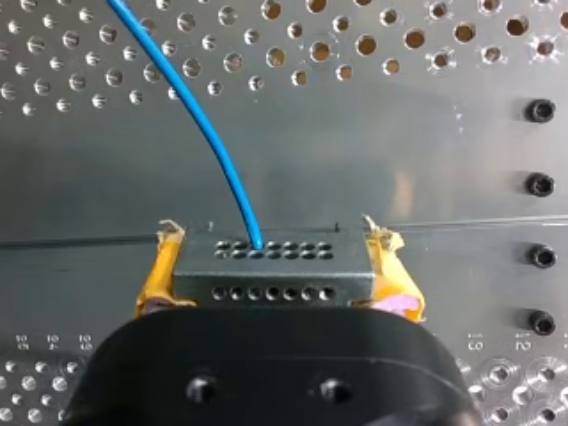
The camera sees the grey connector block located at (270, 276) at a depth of 0.11 meters.
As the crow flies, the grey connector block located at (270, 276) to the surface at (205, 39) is 0.17 meters.
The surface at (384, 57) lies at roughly 0.23 meters from the camera.
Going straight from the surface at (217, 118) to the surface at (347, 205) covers 0.07 meters.
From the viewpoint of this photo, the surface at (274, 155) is 0.25 meters away.
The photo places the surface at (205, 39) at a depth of 0.25 meters.
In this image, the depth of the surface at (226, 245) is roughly 0.12 meters.
